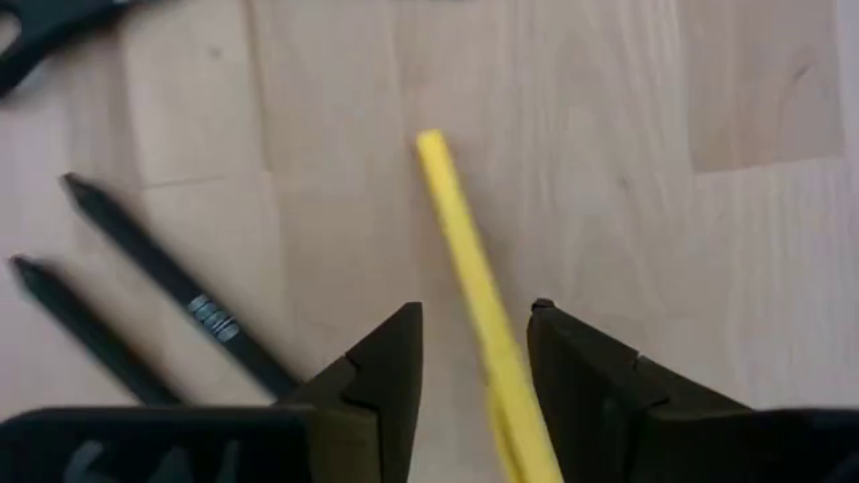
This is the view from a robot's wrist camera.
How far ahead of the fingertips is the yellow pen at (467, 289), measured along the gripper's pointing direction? 0.027 m
